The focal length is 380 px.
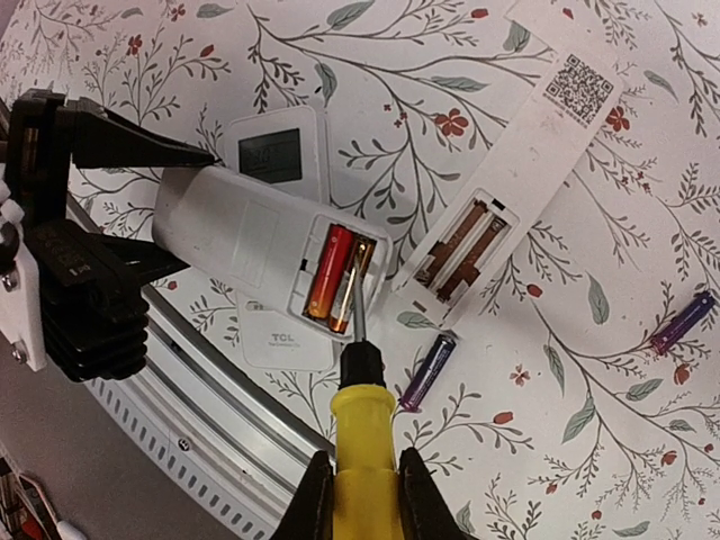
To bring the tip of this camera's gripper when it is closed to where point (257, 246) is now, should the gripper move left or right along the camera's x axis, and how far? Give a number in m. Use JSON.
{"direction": "left", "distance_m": 0.049}

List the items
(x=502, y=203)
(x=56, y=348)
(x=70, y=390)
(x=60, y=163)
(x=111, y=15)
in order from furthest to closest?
(x=70, y=390)
(x=111, y=15)
(x=502, y=203)
(x=60, y=163)
(x=56, y=348)

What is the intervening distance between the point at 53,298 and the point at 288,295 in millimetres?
107

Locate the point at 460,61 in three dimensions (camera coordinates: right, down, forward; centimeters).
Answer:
(5.1, -10.6, 17.4)

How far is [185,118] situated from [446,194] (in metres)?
0.170

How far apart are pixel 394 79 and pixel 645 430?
24.0 centimetres

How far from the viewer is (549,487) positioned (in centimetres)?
18.2

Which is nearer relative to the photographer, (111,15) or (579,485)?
(579,485)

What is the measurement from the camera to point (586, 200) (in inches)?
6.51

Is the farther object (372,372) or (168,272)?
(168,272)

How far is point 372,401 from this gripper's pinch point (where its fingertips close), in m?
0.018

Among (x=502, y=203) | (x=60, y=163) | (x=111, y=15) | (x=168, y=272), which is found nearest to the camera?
(x=60, y=163)

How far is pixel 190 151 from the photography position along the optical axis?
16.6 centimetres

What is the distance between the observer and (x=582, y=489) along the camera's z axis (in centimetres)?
17.7

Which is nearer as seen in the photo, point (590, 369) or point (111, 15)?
point (590, 369)

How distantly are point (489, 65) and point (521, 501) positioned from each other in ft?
0.802

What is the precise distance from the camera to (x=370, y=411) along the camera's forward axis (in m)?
0.094

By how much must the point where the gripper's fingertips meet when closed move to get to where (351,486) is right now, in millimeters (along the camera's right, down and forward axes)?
(-4, -5, -19)

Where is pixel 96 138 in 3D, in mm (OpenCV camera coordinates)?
(-104, -51, 120)

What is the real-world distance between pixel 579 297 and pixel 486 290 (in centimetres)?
4.9

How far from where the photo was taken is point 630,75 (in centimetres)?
15.0

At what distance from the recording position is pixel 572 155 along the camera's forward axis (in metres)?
0.147

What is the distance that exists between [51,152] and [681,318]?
0.958 feet

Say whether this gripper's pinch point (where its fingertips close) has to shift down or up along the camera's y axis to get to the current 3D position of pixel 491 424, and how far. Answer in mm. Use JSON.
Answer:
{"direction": "down", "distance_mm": 32}

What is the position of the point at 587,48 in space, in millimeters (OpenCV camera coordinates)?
(118, -114, 154)

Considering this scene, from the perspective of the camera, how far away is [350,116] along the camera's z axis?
191 mm

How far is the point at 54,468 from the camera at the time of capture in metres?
0.320
